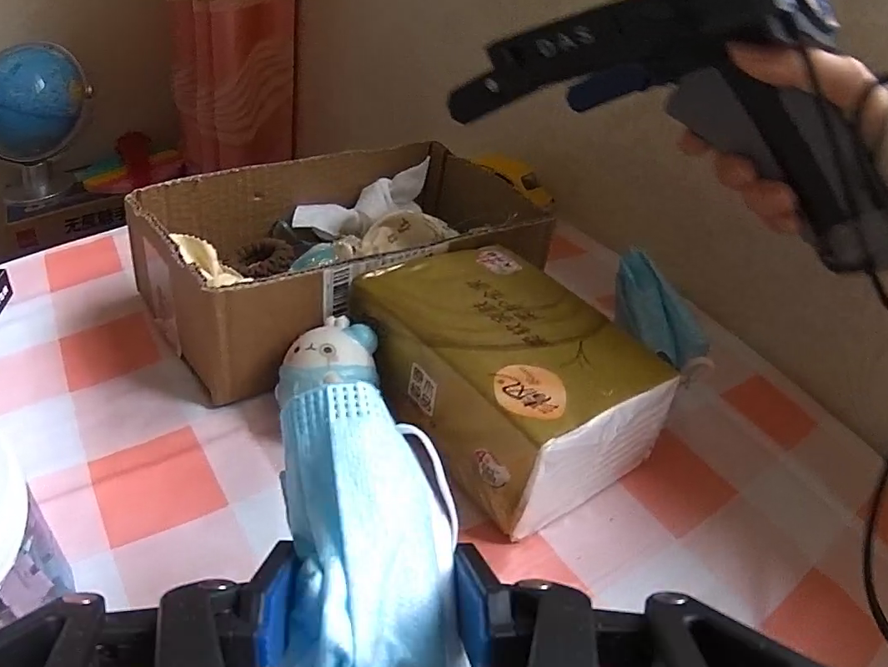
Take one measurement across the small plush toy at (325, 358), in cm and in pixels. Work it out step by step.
Physical span ≈ 4.4 cm
Opposite edges: (280, 368), (376, 347)
Span in pixels = √((376 − 280)² + (368 − 347)²) = 98 px
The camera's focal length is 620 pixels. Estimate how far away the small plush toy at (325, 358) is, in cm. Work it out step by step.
Depth = focal length × physical span ÷ span in pixels = 620 × 4.4 ÷ 98 = 27.8 cm
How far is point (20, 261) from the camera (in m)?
0.408
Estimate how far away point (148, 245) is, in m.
0.315
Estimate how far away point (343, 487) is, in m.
0.130
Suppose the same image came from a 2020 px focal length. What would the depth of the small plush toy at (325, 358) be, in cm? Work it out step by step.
Depth = focal length × physical span ÷ span in pixels = 2020 × 4.4 ÷ 98 = 90.7 cm
